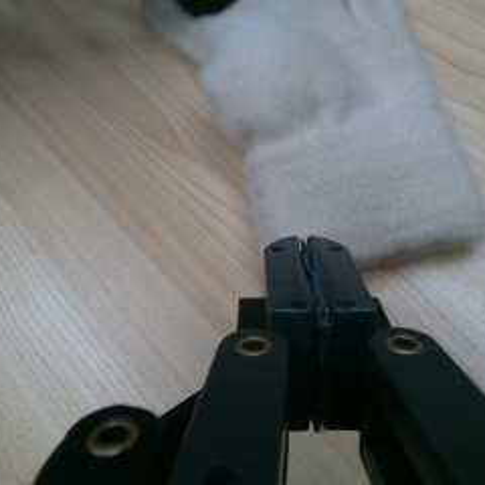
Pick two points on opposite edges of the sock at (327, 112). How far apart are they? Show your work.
Real size ≈ 8.0 cm
Endpoints: (248, 147), (426, 69)
Size in the image = √((426 - 248)² + (147 - 69)²) = 194 px
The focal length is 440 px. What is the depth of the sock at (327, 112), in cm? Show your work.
Distance = focal length × real size / size in the image = 440 × 8.0 / 194 = 18.1 cm
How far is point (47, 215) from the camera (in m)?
0.174
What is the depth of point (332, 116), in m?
0.164
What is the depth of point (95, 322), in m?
0.152
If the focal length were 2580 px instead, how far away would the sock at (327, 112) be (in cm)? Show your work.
Distance = focal length × real size / size in the image = 2580 × 8.0 / 194 = 106.4 cm
